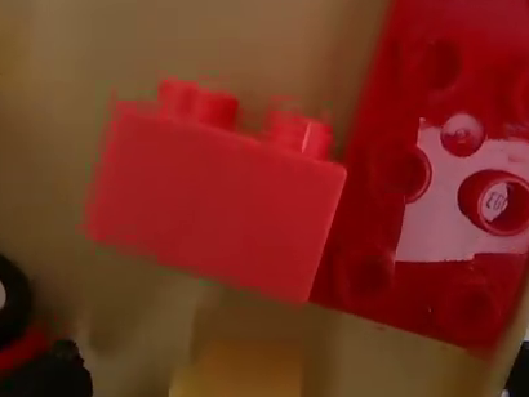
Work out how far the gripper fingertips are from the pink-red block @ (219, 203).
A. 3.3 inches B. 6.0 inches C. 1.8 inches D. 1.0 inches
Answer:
C. 1.8 inches
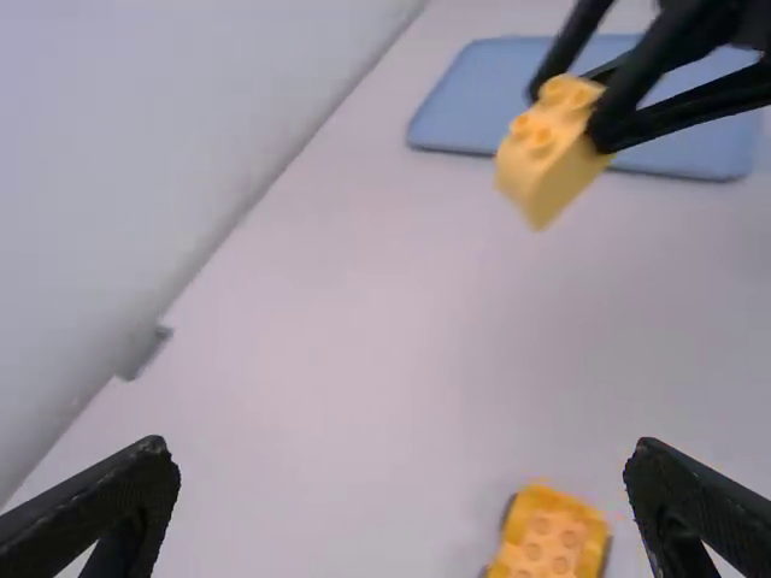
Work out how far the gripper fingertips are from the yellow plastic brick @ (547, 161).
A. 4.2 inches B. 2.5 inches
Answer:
A. 4.2 inches
